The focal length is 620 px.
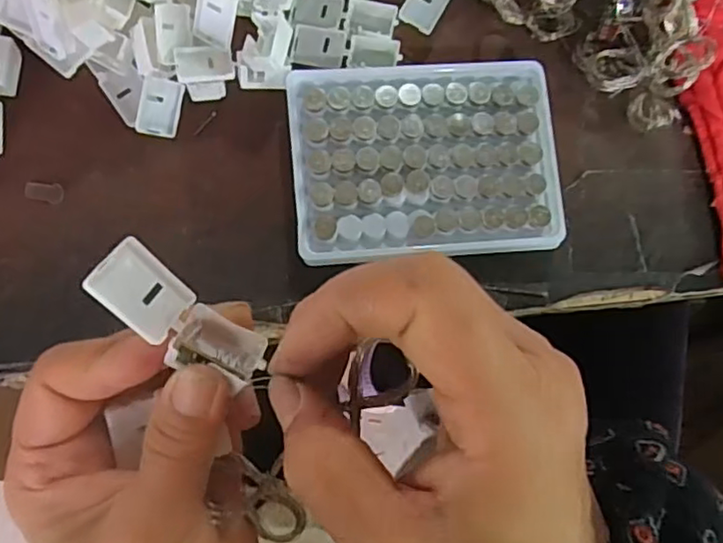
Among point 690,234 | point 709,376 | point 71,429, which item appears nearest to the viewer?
point 71,429

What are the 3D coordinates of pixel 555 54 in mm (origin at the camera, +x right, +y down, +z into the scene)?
(105, -118, 336)

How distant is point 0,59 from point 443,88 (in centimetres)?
21.5

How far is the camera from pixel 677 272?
0.325m

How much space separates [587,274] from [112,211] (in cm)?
24.2

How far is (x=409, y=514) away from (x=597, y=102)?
0.850 feet

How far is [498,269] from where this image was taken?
31.5 cm

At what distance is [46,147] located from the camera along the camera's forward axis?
0.309 meters

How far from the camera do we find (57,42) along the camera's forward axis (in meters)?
0.283

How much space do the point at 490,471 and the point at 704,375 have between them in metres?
0.855

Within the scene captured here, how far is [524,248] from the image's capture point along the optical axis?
1.022ft

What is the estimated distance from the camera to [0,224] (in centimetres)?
29.6

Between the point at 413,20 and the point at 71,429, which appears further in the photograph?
the point at 413,20

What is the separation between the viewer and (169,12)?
0.968 ft

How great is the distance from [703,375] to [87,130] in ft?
2.809

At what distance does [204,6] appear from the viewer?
29.5 cm

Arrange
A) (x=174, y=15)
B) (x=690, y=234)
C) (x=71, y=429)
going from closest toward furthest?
1. (x=71, y=429)
2. (x=174, y=15)
3. (x=690, y=234)

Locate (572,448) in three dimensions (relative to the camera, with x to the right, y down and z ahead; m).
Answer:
(0.054, 0.045, 0.157)

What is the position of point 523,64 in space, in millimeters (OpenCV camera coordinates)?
(83, -106, 318)

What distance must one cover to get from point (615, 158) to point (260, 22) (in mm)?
197

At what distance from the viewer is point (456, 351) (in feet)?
0.466

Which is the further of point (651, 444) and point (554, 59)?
point (554, 59)
